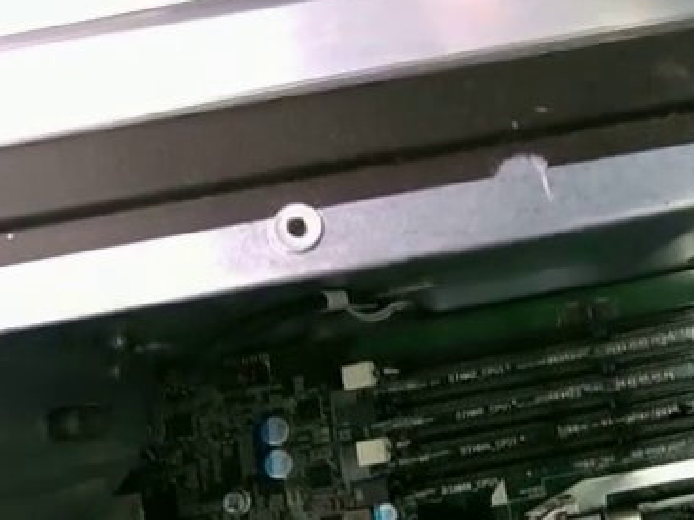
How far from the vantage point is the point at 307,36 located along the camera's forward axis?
263mm

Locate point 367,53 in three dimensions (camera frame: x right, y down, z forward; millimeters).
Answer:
(7, -72, 259)

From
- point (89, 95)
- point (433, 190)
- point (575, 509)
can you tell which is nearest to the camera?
point (433, 190)

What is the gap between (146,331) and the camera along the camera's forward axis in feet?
0.523

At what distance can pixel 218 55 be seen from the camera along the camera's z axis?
265 millimetres

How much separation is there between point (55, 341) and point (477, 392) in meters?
0.120

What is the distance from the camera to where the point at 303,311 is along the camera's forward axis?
17.3 cm

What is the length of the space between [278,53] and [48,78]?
8.1cm

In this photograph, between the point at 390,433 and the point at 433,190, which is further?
the point at 390,433

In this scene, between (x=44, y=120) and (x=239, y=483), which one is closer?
(x=239, y=483)

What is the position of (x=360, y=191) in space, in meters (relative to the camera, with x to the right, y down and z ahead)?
(0.001, -0.007, 0.075)

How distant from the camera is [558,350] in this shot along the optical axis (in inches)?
8.40

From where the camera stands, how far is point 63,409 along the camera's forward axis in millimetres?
142

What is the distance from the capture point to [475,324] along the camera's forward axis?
218mm

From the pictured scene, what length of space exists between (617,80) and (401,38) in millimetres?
196

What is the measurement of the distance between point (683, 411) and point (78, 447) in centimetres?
15.8

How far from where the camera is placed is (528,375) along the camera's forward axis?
0.213 m

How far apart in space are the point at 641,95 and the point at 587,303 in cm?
15.0

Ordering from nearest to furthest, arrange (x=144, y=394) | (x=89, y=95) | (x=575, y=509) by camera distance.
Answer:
(x=144, y=394)
(x=575, y=509)
(x=89, y=95)

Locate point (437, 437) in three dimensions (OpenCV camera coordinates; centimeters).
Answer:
(2.6, 5.0, 21.2)

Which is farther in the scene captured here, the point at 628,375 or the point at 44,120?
the point at 44,120

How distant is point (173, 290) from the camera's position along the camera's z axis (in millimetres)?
76
